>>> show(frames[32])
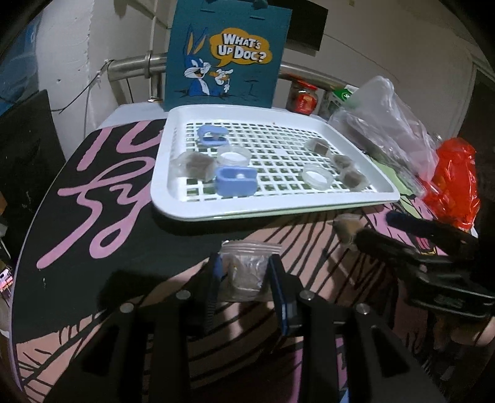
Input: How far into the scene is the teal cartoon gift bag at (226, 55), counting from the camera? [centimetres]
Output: About 31.8 centimetres from the camera.
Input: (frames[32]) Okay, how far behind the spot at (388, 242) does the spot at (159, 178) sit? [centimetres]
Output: It's 4.2 centimetres farther away.
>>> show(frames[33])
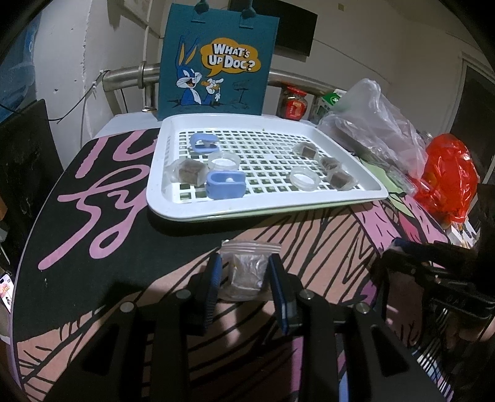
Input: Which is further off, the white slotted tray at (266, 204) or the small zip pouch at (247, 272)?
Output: Probably the white slotted tray.
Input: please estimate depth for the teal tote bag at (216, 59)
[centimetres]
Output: Depth: 33.1 centimetres.
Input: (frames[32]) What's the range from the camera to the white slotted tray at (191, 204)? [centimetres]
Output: I'd say 13.2 centimetres.
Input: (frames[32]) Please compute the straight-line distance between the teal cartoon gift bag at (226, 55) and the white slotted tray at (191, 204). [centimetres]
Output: Around 38.4 centimetres, point to point.
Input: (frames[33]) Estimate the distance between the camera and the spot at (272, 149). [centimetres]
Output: Its depth is about 30.0 centimetres.
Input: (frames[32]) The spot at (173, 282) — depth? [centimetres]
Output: 12.5 centimetres.
